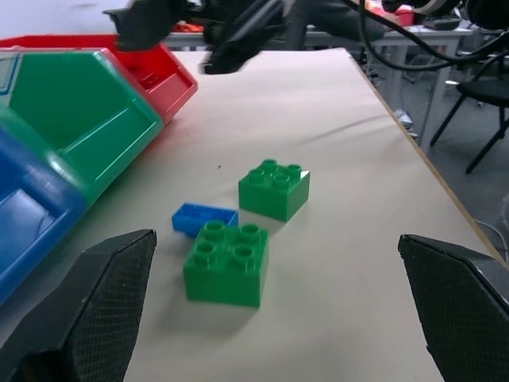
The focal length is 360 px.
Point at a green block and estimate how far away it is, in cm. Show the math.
Position in the image: (226, 265)
Edge pixels: (187, 258), (265, 267)
Apparent size = √((265 − 187)² + (267 − 258)²) = 79 px
Actual size ≈ 3.5 cm
Distance from the camera = focal length × actual size ÷ apparent size = 360 × 3.5 ÷ 79 = 15.9 cm
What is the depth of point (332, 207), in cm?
23.0
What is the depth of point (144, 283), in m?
0.095
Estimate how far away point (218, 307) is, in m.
0.160
